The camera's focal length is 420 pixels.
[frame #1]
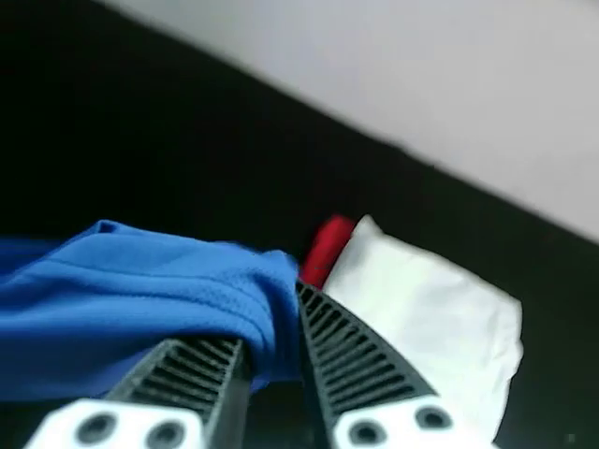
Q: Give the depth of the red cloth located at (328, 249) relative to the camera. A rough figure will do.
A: 37 cm.
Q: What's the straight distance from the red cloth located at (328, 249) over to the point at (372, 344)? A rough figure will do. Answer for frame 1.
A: 27 cm.
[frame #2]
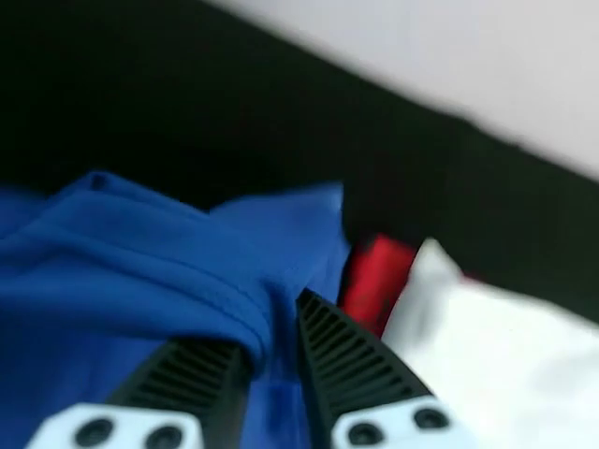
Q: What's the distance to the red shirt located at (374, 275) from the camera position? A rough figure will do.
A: 24 cm.
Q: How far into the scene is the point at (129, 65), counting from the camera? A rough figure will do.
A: 26 cm.
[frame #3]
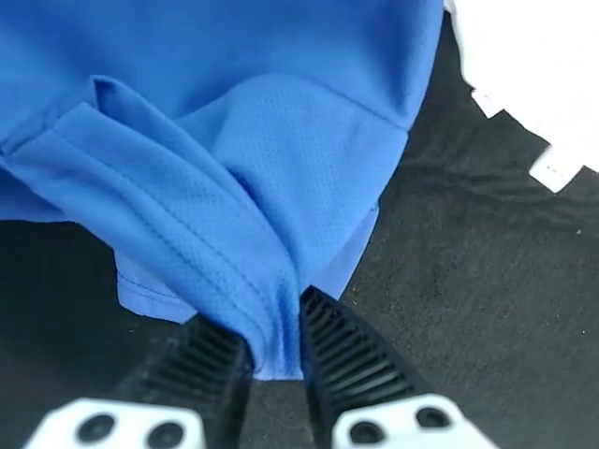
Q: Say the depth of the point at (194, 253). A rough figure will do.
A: 11 cm.
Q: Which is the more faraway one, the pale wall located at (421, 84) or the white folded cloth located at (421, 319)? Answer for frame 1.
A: The pale wall.
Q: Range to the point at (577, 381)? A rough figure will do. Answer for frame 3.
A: 25 cm.
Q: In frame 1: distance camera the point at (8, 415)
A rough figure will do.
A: 28 cm.
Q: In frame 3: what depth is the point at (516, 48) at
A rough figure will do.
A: 15 cm.
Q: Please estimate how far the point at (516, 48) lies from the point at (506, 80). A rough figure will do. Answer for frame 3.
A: 1 cm.
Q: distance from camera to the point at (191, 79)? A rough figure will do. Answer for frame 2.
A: 27 cm.
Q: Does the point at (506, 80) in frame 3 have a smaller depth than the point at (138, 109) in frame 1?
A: Yes.
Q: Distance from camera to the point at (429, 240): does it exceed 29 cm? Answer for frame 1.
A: Yes.
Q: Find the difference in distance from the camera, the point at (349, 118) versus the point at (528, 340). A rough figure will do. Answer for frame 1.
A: 7 cm.
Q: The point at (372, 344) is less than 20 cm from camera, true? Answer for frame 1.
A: Yes.
